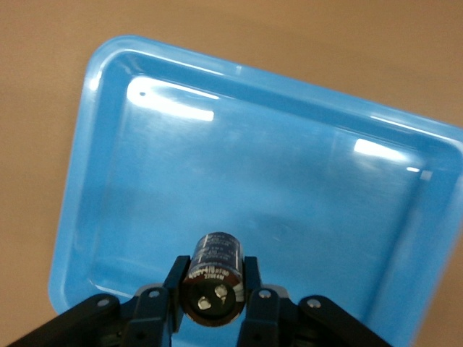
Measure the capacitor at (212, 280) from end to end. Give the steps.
True size ~ 4.9 cm
Edges: (212, 233), (212, 326)
Size in the image = 326 - 233 = 93 px
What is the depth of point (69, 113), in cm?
25.7
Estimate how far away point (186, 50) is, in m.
0.219
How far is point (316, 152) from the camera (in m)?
0.258
